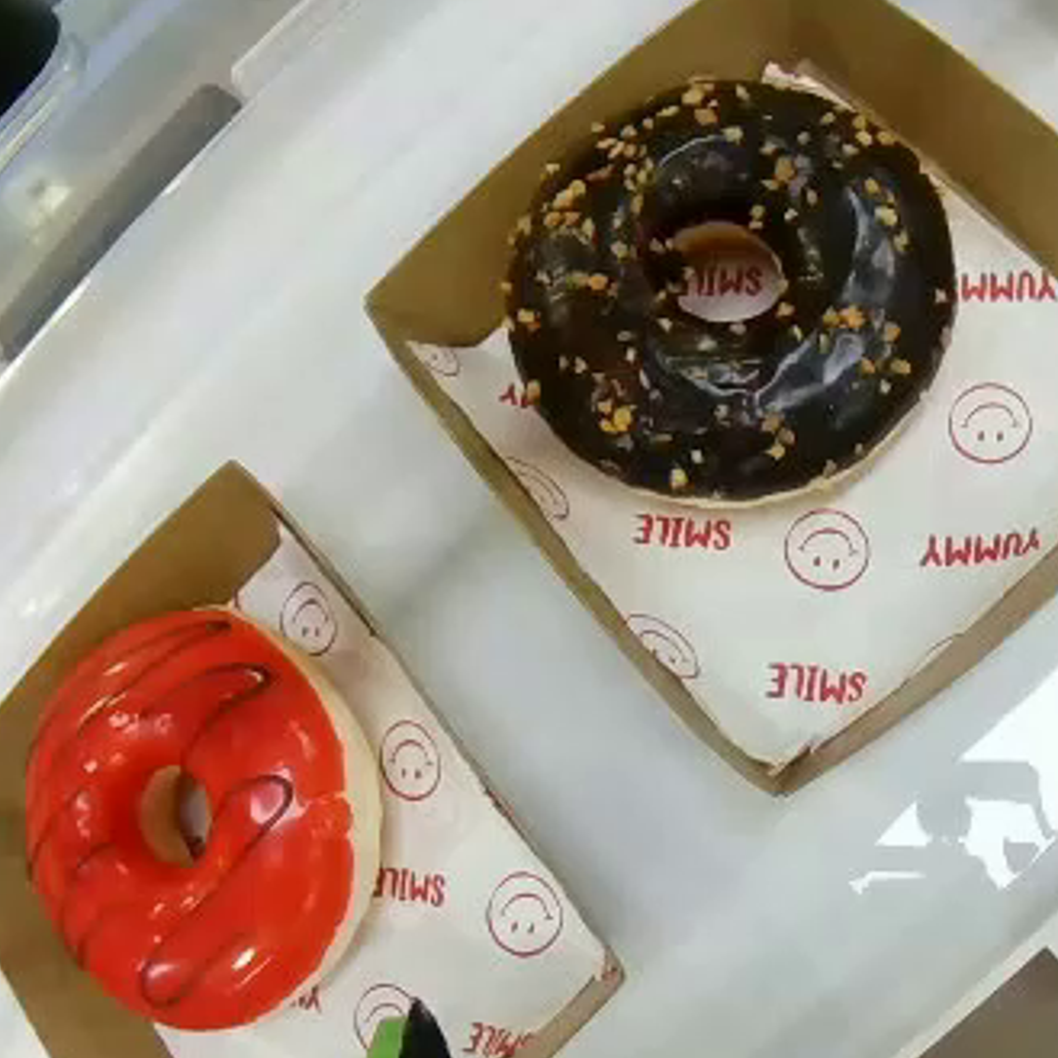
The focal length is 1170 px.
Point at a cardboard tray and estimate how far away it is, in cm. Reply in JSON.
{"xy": [789, 8], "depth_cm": 23.5}
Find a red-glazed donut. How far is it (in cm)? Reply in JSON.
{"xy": [204, 940], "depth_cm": 22.9}
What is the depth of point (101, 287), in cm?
29.3
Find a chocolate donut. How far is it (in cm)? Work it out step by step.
Location: (689, 406)
Edge pixels: (503, 291), (953, 291)
Span in pixels = 953 - 503 = 450 px
True span ≈ 9.0 cm
Depth = focal length · true span / span in pixels = 1170 · 9.0 / 450 = 23.4 cm
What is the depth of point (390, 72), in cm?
28.3
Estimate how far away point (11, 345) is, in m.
0.296
